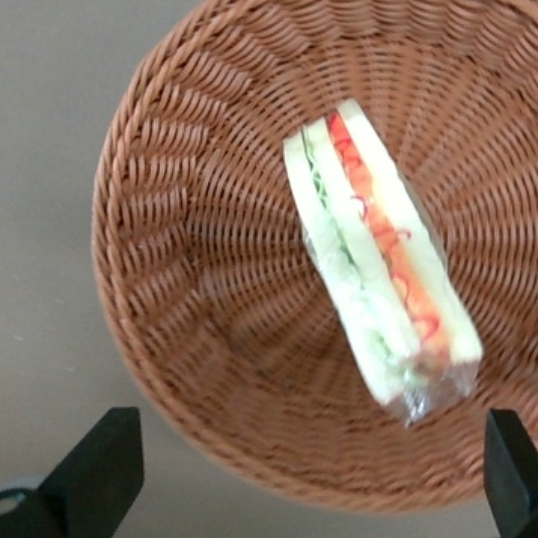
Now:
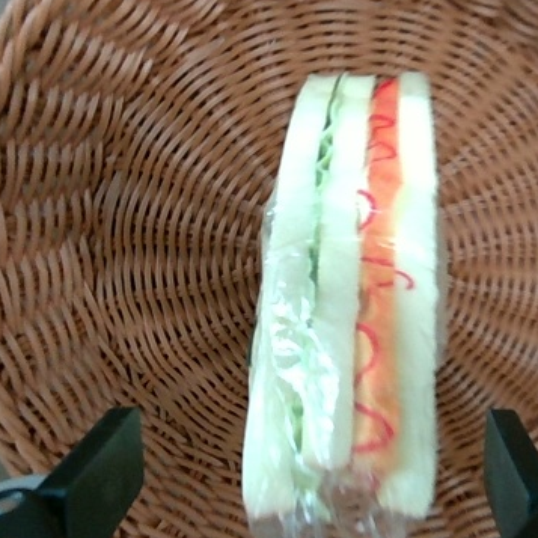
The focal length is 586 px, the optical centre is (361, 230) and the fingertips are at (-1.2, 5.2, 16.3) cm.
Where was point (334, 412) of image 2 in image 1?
[400, 328]
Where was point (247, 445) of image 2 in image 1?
[356, 368]
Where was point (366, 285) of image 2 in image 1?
[384, 250]
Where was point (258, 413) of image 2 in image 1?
[356, 349]
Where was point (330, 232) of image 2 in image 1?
[347, 230]
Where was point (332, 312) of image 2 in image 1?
[372, 275]
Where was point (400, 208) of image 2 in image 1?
[378, 193]
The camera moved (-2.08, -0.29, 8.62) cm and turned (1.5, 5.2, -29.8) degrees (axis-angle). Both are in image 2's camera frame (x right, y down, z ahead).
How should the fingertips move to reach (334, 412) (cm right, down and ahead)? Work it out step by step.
In image 1: (400, 328)
Lens distortion: small
With the camera's turn undone = (400, 328) rotated by (-1.5, -5.2, 29.8) degrees = (291, 336)
Parallax in y = 336 − 412 = -76 px
Pixels from centre = 336 − 230 = 106 px
Depth = (focal length × move down − pixels from centre × move ahead) ÷ parallax = (586 × (-0.29) − 106 × 8.62) ÷ (-76) = (-169.94 − 913.72) ÷ (-76) = -1083.66 ÷ (-76) = 14.3 cm
Right of the camera = (x − centre x) × depth ÷ focal length = (334 − 361) × 14.3 ÷ 586 = -0.7 cm
Down from the camera = (y − centre y) × depth ÷ focal length = (412 − 230) × 14.3 ÷ 586 = 4.4 cm
From the fingertips = (right, down, depth) − fingertips = (-0.7, 4.4, 14.3) − (-1.2, 5.2, 16.3) = (0.5, -0.8, -2.0) cm
Between the fingers? maybe
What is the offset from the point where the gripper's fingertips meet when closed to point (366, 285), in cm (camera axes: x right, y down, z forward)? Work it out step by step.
In image 1: (384, 250)
Lens distortion: small
With the camera's turn undone = (384, 250) rotated by (-1.5, -5.2, 29.8) degrees = (316, 260)
Parallax in x = 316 − 366 = -50 px
Pixels from centre = 316 − 361 = -45 px
Depth = (focal length × move right − pixels from centre × move ahead) ÷ parallax = (586 × (-2.08) − (-45) × 8.62) ÷ (-50) = (-1218.88 − (-387.9)) ÷ (-50) = -830.98 ÷ (-50) = 16.6 cm
Right of the camera = (x − centre x) × depth ÷ focal length = (366 − 361) × 16.6 ÷ 586 = 0.1 cm
Down from the camera = (y − centre y) × depth ÷ focal length = (285 − 230) × 16.6 ÷ 586 = 1.6 cm
From the fingertips = (right, down, depth) − fingertips = (0.1, 1.6, 16.6) − (-1.2, 5.2, 16.3) = (1.3, -3.6, 0.3) cm
Between the fingers? no
